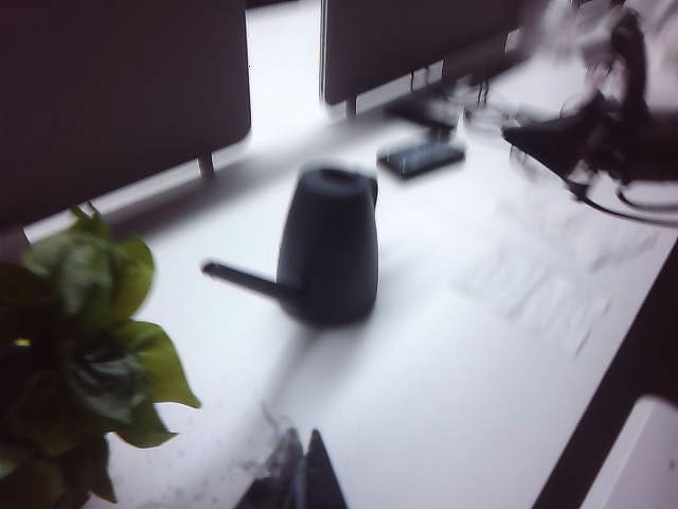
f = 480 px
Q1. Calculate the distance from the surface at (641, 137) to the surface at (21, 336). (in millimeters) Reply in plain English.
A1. Close to 471 mm.

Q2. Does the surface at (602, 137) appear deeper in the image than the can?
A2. no

